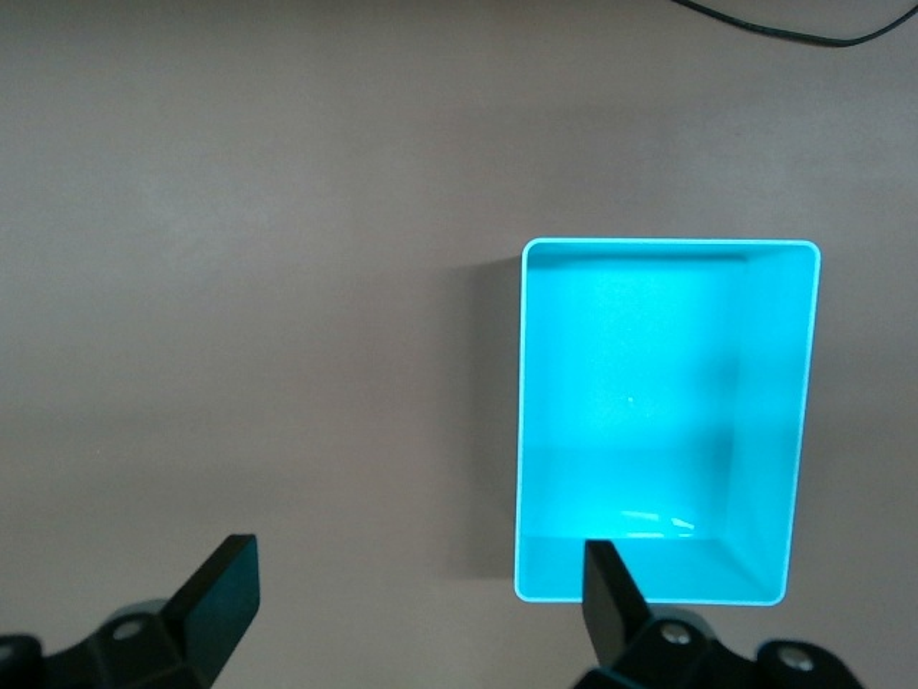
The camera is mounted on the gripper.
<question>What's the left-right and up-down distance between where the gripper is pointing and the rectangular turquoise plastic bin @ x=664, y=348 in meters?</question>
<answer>right by 0.217, up by 0.013</answer>
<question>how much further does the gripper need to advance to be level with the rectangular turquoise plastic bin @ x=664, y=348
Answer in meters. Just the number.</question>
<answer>0.392</answer>
